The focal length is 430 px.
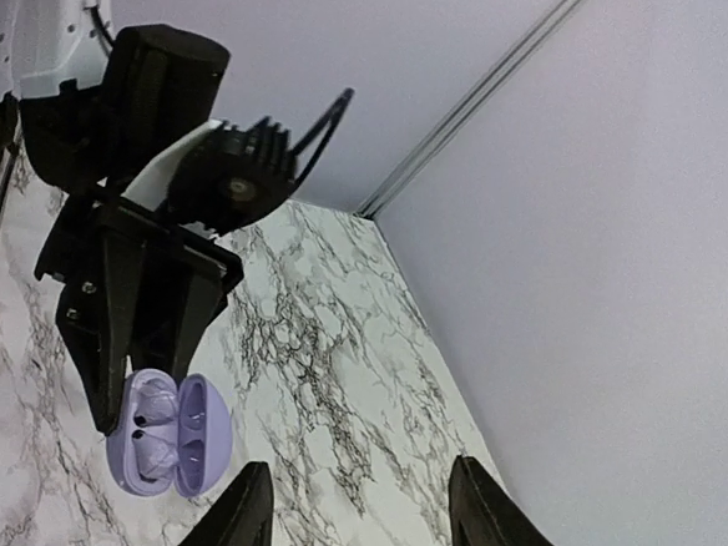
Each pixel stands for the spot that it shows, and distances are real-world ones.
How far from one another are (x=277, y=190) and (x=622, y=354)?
0.615 m

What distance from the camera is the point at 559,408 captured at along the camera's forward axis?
62.7cm

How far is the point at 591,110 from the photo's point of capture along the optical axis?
0.644 m

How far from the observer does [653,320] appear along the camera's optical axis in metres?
0.540

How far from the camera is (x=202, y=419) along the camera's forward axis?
5.56 inches

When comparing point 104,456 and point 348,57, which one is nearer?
point 104,456

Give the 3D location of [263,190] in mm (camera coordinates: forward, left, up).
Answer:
(156, 38, 31)

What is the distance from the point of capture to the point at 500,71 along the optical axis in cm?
77.8

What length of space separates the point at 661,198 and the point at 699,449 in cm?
38.2

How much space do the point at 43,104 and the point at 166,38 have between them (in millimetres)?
100

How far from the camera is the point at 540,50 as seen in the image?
0.724m

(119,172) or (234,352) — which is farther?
(234,352)

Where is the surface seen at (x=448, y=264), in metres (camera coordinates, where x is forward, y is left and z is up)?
(0.826, -0.164, 0.016)

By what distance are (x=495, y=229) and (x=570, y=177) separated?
6.67 inches

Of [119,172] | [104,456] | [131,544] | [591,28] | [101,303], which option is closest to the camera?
[101,303]

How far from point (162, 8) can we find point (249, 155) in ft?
1.666

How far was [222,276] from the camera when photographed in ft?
0.714

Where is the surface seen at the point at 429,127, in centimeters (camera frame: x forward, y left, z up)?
(86.3, -13.8, 30.5)

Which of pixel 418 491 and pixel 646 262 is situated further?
pixel 646 262

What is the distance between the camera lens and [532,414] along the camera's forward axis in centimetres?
65.7

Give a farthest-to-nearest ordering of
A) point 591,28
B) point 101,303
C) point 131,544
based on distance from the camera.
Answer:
point 591,28, point 131,544, point 101,303

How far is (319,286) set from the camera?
2.226ft

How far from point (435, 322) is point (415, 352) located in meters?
0.112
